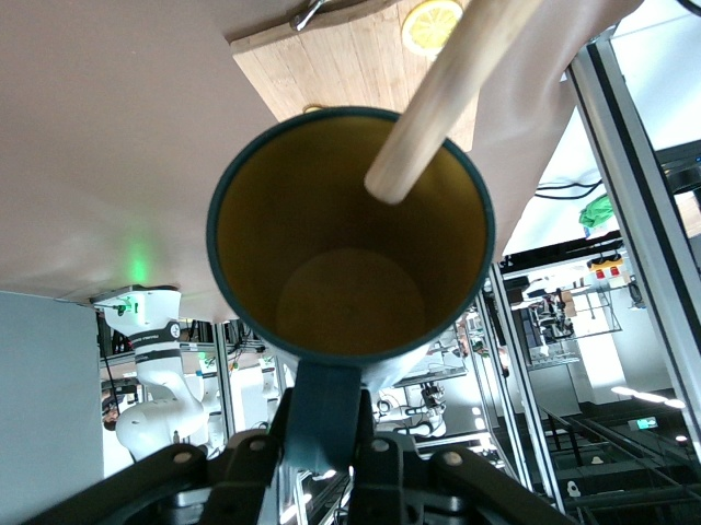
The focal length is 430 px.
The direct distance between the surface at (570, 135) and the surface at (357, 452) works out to 29.6 inches.
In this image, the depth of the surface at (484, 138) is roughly 25.9 inches.
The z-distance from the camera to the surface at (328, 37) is 15.2 inches.
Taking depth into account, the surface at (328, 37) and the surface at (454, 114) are 13.9 inches apart.
